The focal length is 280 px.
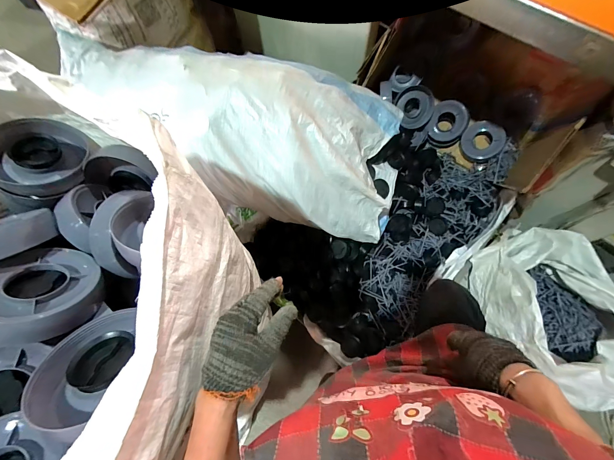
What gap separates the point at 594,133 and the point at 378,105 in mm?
605

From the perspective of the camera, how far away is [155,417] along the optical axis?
29.7 cm

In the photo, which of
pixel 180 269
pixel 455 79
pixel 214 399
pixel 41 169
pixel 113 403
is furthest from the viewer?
pixel 455 79

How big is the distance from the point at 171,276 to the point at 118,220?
189 mm

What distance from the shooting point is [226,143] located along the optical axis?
0.838 m

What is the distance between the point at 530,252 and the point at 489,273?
0.156 metres

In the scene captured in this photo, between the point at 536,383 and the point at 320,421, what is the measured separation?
0.937ft

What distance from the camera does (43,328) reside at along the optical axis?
40.6cm

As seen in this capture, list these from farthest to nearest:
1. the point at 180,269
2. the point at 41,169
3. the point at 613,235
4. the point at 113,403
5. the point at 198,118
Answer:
the point at 613,235 → the point at 198,118 → the point at 41,169 → the point at 180,269 → the point at 113,403

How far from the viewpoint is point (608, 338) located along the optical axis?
1018mm

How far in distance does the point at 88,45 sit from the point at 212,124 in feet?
1.890

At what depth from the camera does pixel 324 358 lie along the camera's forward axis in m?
1.198

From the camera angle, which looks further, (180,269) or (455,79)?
(455,79)

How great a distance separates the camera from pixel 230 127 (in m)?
0.828

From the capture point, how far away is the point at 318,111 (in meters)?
0.879

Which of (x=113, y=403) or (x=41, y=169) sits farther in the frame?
(x=41, y=169)

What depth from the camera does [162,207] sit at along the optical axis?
31.0 centimetres

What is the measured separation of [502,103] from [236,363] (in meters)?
1.333

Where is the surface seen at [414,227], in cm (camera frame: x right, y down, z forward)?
(42.5, -1.0, 112.2)

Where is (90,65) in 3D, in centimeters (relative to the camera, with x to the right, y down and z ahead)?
(-72.1, -54.7, 94.7)

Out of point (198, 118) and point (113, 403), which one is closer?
point (113, 403)

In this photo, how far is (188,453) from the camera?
30.1 cm

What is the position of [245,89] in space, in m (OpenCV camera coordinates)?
(-0.177, -0.405, 0.815)
